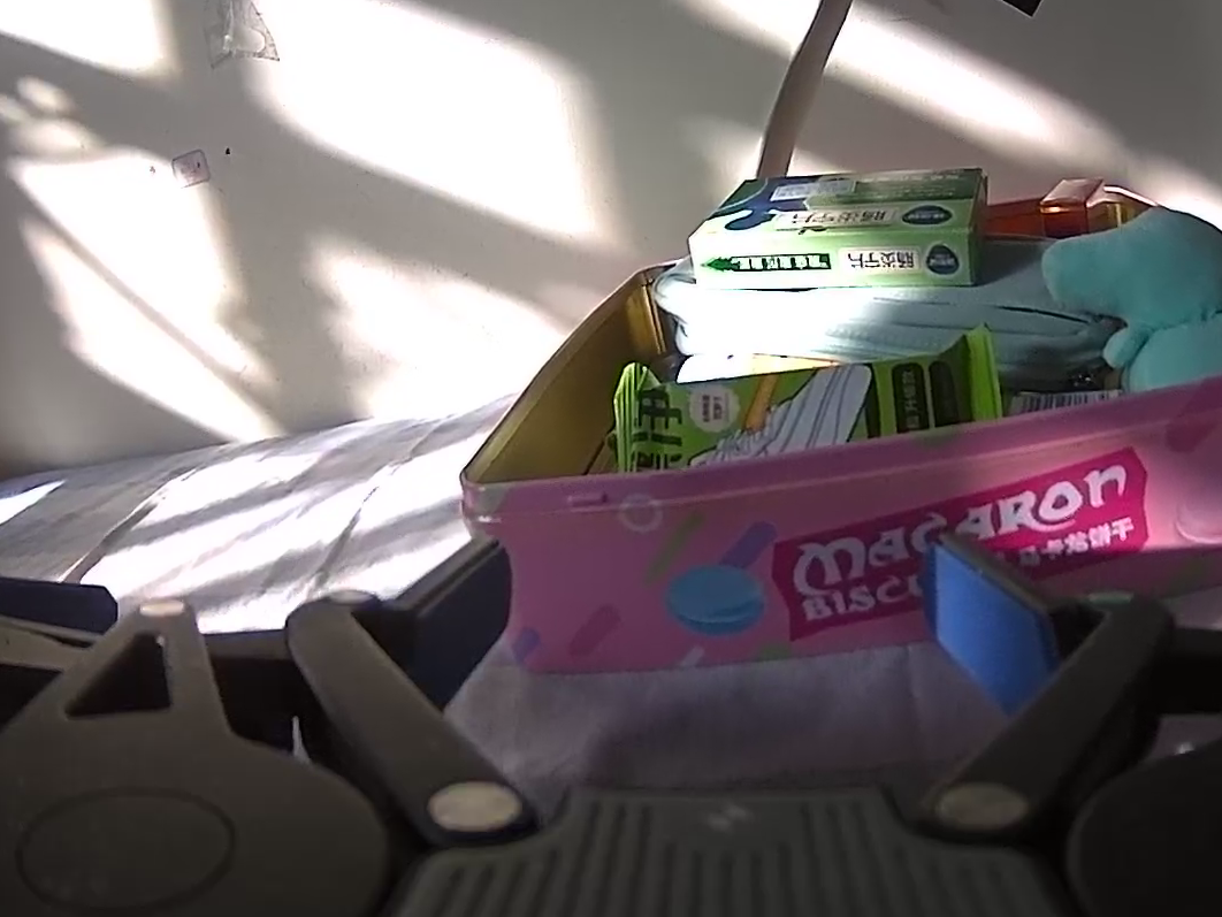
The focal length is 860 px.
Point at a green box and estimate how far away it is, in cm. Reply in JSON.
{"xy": [840, 245], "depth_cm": 35.9}
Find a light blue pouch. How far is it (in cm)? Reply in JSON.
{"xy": [822, 326], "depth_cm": 35.5}
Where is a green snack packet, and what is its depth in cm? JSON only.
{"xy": [765, 413], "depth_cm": 28.6}
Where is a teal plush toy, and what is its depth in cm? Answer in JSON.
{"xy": [1154, 298], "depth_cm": 27.8}
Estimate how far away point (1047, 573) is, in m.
0.234
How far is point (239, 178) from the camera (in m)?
0.540
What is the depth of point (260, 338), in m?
0.583
